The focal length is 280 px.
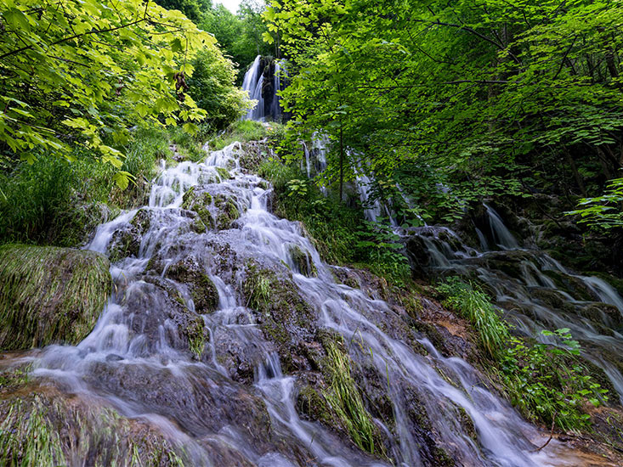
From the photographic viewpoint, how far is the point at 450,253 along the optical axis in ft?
25.7

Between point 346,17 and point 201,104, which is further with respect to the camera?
point 201,104

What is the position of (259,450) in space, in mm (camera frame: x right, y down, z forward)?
(-390, 1565, 1973)

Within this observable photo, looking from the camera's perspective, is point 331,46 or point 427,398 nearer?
point 427,398

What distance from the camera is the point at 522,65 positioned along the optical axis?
4.65m

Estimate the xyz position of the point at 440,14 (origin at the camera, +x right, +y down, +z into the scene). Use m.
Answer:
(1.95, -3.41, 4.56)

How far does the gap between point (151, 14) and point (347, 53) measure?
255cm

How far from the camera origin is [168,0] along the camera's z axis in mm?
16376

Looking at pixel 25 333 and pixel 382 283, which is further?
pixel 382 283

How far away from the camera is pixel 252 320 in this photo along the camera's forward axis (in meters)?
3.34

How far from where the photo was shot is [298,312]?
3.52m

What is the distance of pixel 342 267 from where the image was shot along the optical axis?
5277 mm

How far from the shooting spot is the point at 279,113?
1611 cm

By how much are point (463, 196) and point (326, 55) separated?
3.98m

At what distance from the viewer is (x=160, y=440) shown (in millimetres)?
1601

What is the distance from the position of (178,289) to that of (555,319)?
241 inches

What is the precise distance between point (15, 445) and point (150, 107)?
7.33 feet

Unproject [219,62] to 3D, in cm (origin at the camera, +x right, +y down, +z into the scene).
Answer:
(-384, -701, 1101)

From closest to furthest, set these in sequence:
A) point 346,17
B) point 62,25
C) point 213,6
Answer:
point 62,25 < point 346,17 < point 213,6

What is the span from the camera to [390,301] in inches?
179

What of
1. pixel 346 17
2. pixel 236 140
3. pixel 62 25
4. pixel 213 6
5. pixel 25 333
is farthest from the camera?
pixel 213 6

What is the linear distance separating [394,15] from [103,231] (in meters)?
6.17

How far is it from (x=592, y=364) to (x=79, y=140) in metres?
8.73
